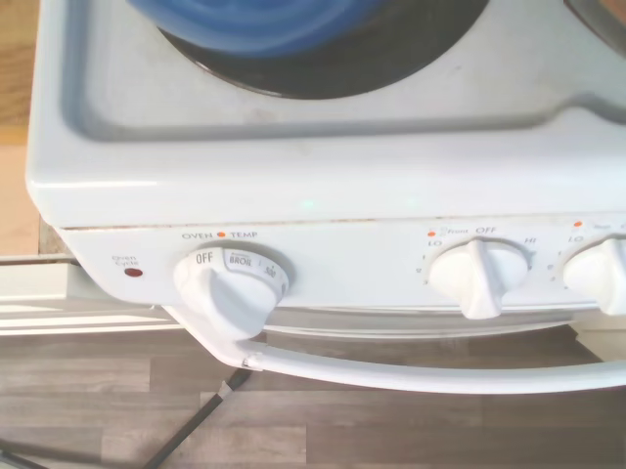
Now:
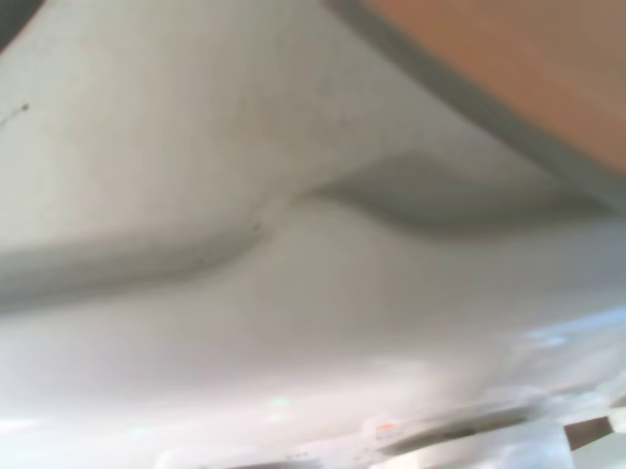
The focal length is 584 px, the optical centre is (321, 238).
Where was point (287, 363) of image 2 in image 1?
[554, 163]
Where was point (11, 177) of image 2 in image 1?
[450, 91]
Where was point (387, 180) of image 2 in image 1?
[595, 107]
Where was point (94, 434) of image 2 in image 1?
[478, 180]
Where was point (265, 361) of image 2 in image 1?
[546, 160]
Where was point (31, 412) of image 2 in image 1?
[462, 166]
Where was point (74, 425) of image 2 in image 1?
[474, 174]
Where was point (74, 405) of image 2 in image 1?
[477, 165]
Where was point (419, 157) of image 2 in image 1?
[609, 99]
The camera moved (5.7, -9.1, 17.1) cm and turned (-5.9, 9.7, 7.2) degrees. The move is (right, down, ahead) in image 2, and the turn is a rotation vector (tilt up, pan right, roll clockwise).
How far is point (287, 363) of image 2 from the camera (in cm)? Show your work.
In image 1: (554, 163)
Lens distortion: small
Corrected for the turn = (554, 163) rotated by (5.9, -9.7, -7.2) degrees = (435, 84)
Parallax in y = 84 - 363 = -279 px
Pixels from centre = 84 - 238 = -154 px
Depth = (focal length × move down - pixels from centre × move ahead) / parallax = (584 × (-9.1) - (-154) × 17.1) / (-279) = (-5314.4 - (-2633.4)) / (-279) = -2681 / (-279) = 9.6 cm
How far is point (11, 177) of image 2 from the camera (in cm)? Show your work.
In image 1: (450, 91)
Lens distortion: small
Corrected for the turn = (450, 91) rotated by (5.9, -9.7, -7.2) degrees = (328, 20)
Parallax in x = 328 - 11 = 317 px
Pixels from centre = 328 - 321 = 7 px
Depth = (focal length × move right - pixels from centre × move ahead) / parallax = (584 × 5.7 - 7 × 17.1) / 317 = (3328.8 - 119.7) / 317 = 3209.1 / 317 = 10.1 cm
